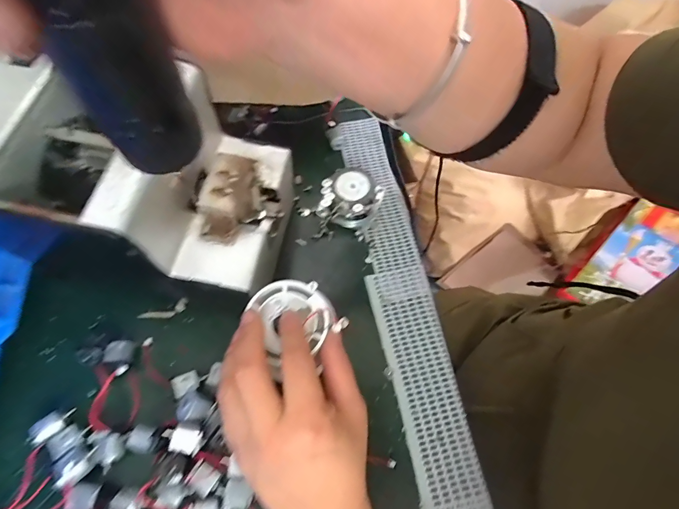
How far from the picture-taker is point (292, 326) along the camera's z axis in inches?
9.01

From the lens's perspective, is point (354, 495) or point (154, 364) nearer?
point (354, 495)

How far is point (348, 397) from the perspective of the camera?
0.733 ft

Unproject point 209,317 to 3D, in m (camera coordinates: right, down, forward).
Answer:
(-0.113, 0.054, 0.319)

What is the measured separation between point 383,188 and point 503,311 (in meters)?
0.200

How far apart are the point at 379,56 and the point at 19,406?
0.352 metres

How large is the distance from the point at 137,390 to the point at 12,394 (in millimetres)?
93

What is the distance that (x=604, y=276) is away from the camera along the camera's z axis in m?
0.846

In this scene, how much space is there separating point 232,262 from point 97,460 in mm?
169

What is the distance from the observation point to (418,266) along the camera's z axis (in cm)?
33.9

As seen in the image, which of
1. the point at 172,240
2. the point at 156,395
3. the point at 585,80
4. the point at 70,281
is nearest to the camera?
the point at 585,80

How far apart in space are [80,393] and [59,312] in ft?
0.244

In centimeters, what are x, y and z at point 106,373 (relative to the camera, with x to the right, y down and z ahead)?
(-18.3, 9.4, 29.0)

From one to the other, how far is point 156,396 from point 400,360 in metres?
0.198

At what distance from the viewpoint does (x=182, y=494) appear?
25.6 centimetres

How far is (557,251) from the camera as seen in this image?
3.028 feet

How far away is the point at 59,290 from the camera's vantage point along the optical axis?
31.5 centimetres

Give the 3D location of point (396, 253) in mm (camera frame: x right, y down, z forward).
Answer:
(54, -1, 348)

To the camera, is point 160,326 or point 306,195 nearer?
point 160,326

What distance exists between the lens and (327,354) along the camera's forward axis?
0.232 m

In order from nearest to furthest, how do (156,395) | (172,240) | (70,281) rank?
(172,240), (156,395), (70,281)

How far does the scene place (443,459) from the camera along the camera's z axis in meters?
0.283

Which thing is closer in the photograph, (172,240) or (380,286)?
(172,240)
